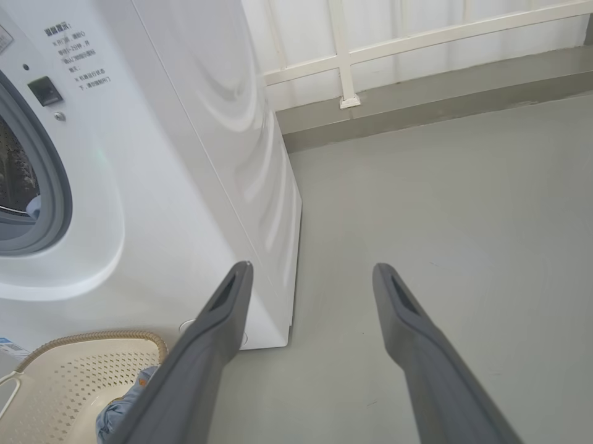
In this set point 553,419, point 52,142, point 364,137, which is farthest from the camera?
point 364,137

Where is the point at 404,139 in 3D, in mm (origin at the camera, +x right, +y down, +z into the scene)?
(338, -257, 949)

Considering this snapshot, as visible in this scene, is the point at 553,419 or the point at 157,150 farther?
the point at 553,419

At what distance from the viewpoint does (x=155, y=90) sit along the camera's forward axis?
0.267 metres

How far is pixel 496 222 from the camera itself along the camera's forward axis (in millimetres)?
600

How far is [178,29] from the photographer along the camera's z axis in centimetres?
31.0

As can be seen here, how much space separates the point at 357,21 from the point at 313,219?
2.211ft

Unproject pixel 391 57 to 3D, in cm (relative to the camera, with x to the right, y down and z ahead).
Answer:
(33.8, -58.4, 107.2)

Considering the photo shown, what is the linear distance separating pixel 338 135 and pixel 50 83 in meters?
0.871

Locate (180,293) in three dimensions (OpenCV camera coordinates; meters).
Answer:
(-0.155, 0.096, 0.418)

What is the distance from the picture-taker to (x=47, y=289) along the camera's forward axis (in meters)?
0.457

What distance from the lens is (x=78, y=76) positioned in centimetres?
24.0

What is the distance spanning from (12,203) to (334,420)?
59.3 cm

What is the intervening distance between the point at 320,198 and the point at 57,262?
0.579 m

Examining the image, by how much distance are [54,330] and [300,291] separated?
424 mm

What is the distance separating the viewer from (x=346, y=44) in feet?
3.159

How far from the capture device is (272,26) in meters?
0.963

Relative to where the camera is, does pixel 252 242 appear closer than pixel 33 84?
No

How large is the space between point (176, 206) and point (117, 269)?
0.147 meters

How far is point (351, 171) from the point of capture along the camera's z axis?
89.5cm

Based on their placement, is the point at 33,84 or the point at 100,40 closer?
the point at 100,40

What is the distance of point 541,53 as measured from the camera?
3.303 ft

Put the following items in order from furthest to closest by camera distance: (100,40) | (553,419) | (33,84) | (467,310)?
(467,310)
(553,419)
(33,84)
(100,40)
